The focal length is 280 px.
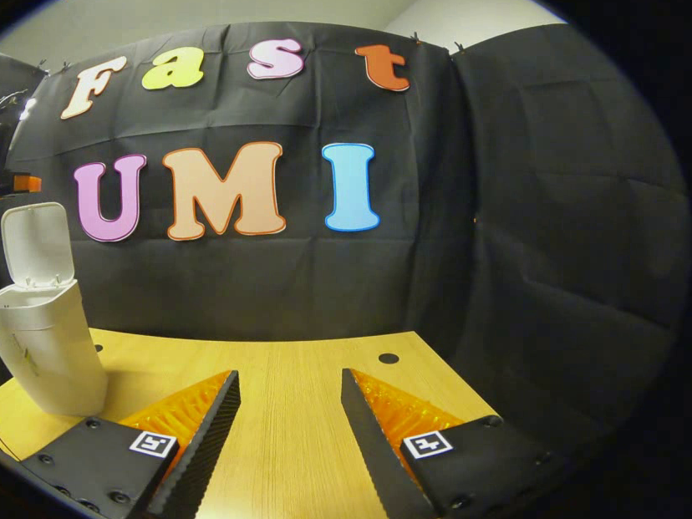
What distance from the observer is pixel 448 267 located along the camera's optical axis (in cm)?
92.3

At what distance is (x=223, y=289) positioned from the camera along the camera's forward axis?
73.1cm

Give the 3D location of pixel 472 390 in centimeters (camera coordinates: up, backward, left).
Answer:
(-33.3, -52.9, -31.8)

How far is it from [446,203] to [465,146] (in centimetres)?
29.7

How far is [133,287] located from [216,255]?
0.304 m

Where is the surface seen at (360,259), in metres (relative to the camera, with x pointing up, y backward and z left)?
(0.002, -0.821, -0.045)

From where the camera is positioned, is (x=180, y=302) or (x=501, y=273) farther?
(x=501, y=273)

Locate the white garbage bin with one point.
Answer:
(49, 350)

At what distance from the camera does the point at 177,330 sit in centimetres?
70.8

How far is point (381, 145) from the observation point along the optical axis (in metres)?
0.804

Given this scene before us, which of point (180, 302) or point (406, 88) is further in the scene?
point (406, 88)

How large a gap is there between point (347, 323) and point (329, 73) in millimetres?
946

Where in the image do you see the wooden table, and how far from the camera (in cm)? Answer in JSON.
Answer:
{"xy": [287, 467], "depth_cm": 30.4}

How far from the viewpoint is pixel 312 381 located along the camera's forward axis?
580 millimetres

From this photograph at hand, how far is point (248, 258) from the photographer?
0.738 metres

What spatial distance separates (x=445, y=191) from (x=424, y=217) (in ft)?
0.470

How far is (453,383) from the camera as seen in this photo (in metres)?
0.572

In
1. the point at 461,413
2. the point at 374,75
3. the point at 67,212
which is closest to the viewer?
the point at 461,413

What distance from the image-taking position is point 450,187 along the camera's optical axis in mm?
893
